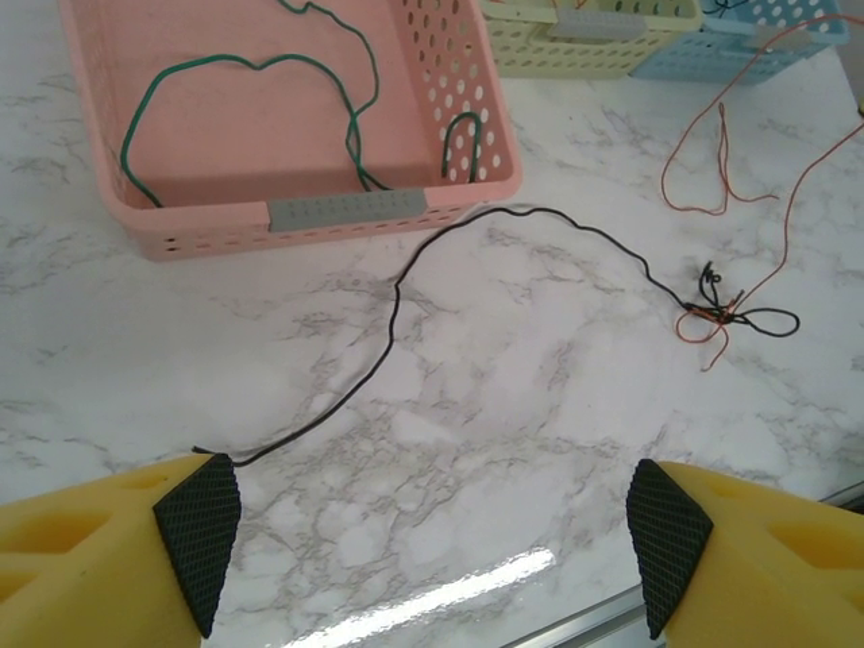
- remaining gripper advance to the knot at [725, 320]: 0.33 meters
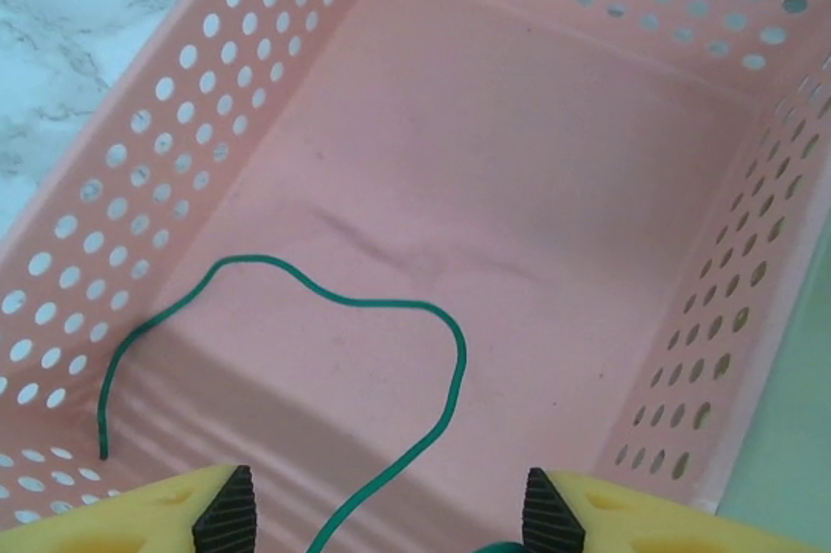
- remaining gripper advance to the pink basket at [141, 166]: 0.15 meters
